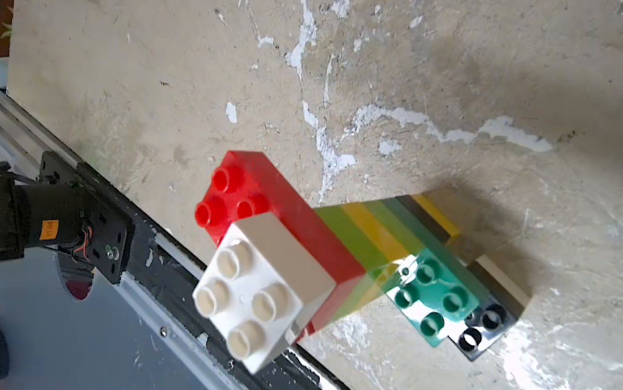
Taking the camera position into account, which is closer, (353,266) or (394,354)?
(353,266)

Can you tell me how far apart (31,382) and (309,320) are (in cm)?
66.4

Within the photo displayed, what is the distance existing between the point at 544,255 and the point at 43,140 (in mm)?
577

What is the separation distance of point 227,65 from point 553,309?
0.910 ft

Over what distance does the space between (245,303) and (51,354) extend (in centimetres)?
56.8

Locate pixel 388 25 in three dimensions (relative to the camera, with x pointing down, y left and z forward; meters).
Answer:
(-0.096, -0.047, 0.262)

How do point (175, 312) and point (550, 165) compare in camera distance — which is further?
point (175, 312)

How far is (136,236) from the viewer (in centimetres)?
42.7

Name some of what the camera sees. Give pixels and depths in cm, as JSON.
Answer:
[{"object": "small square white brick", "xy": [264, 292], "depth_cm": 11.7}]

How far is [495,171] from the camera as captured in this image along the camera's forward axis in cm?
23.0

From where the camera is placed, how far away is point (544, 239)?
0.218 meters

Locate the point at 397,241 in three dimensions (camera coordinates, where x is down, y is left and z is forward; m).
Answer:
(0.019, -0.037, 0.180)

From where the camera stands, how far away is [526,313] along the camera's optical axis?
0.735 ft

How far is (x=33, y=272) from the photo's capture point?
572 millimetres

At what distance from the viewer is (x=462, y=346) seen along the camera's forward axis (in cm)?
20.1

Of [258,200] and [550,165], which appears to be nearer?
[258,200]

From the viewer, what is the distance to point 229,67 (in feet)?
1.121

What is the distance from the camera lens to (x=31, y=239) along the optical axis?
419mm
